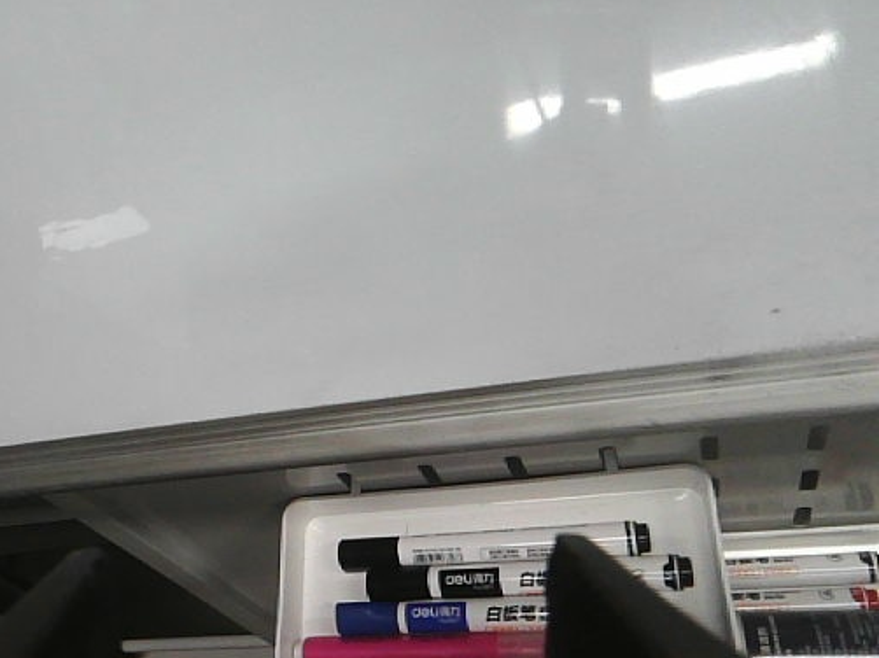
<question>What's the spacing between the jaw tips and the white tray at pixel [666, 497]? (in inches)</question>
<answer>around 11.9 inches</answer>
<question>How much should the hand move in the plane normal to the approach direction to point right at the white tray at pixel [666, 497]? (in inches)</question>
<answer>right 6.0 inches and down 4.5 inches</answer>
